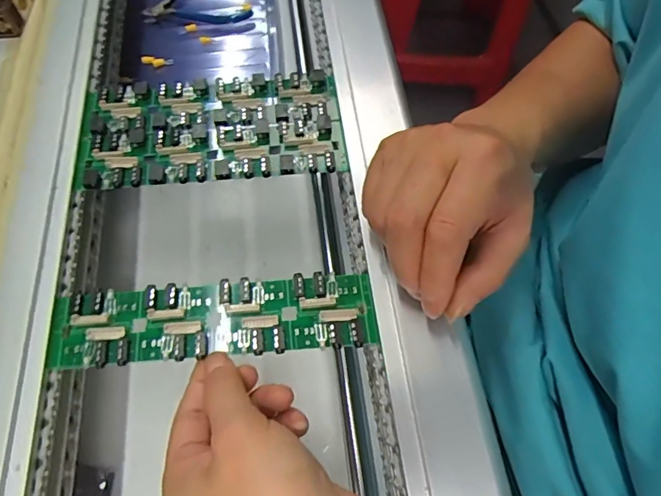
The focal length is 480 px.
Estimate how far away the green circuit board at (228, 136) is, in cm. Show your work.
Endpoints: (82, 138), (339, 119)
Actual span ≈ 18.2 cm
Span in the image = √((339 − 82)² + (138 − 119)²) = 258 px
Depth = focal length × actual span ÷ span in the image = 480 × 18.2 ÷ 258 = 33.9 cm
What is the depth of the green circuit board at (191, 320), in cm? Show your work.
Endpoints: (49, 332), (372, 305)
Actual span ≈ 18.7 cm
Span in the image = √((372 − 49)² + (332 − 305)²) = 324 px
Depth = focal length × actual span ÷ span in the image = 480 × 18.7 ÷ 324 = 27.7 cm
